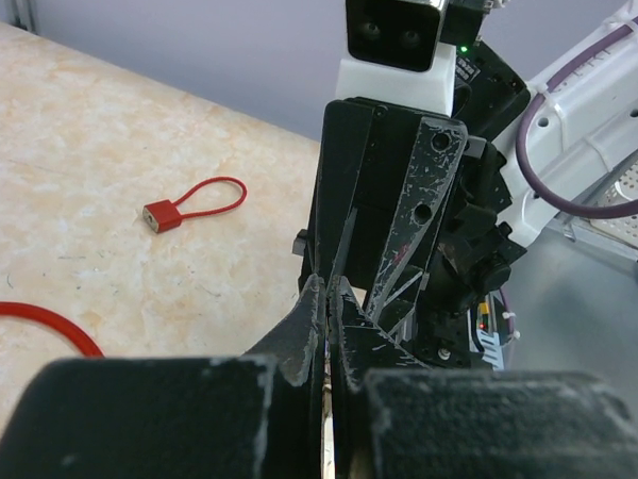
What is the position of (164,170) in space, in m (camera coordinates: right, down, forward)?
(-0.205, -0.091, 0.552)

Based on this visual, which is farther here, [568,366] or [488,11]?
[568,366]

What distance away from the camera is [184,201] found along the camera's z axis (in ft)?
1.72

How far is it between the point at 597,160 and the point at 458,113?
0.18 metres

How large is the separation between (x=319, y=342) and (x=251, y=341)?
0.35 m

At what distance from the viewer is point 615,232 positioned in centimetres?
77.4

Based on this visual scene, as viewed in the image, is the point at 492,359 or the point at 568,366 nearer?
the point at 492,359

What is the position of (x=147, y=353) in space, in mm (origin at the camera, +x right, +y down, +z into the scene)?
(-158, 105, 386)

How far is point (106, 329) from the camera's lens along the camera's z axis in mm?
389

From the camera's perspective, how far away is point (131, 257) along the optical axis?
449 millimetres

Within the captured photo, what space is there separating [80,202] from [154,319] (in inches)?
7.06

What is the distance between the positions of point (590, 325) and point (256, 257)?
493mm

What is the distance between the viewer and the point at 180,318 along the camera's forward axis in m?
0.42

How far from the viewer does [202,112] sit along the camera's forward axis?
66.7 cm

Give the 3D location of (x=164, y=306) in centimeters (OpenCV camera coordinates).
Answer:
(-15.6, 6.7, 42.2)

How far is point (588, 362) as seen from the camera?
0.54 meters

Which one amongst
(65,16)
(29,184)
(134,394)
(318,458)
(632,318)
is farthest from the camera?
(65,16)

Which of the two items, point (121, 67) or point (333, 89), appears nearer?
point (333, 89)

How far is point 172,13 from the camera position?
65.8 centimetres

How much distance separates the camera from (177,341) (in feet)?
1.32

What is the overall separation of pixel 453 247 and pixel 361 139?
27.5 cm

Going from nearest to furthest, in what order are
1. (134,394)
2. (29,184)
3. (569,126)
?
(134,394) < (569,126) < (29,184)

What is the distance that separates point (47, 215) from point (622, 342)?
770 millimetres
